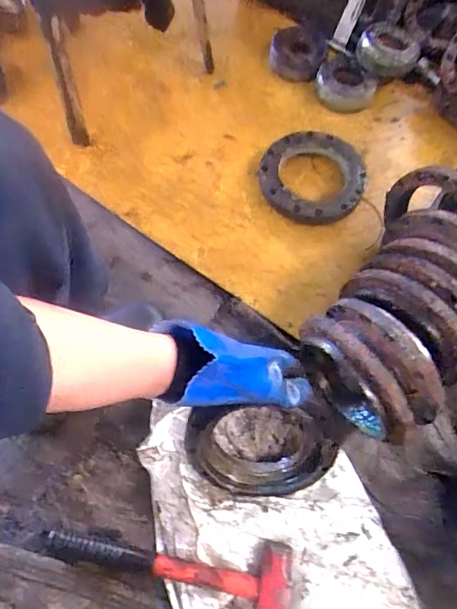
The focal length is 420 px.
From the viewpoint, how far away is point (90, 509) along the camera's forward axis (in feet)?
1.983

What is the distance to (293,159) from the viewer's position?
826 mm

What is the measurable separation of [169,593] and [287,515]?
184 mm

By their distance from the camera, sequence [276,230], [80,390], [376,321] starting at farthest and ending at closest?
1. [276,230]
2. [376,321]
3. [80,390]

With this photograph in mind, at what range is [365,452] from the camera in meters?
0.654

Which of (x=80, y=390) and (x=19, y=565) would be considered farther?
(x=19, y=565)

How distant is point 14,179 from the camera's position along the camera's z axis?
1.055ft

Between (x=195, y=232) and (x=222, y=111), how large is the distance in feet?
0.989

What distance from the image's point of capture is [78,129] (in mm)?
836

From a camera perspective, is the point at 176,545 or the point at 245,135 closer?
the point at 176,545

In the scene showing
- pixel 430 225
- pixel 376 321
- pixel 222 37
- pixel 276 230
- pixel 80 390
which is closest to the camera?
pixel 80 390

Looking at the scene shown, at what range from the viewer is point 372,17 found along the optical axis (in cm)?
92.5

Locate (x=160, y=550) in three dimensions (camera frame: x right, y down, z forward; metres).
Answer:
(-0.092, 0.336, 0.579)

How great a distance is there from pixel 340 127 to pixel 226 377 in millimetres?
705

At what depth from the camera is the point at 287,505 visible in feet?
1.922

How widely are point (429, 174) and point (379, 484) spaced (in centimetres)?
46.9

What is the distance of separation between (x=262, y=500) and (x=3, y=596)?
0.361m

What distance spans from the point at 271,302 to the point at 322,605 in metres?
0.433

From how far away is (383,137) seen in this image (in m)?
0.908

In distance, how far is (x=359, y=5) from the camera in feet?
3.056

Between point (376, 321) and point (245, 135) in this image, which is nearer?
point (376, 321)

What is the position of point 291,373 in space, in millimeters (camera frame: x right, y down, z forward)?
(76, 84, 518)

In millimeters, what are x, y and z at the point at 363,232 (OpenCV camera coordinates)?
(248, -132, 780)
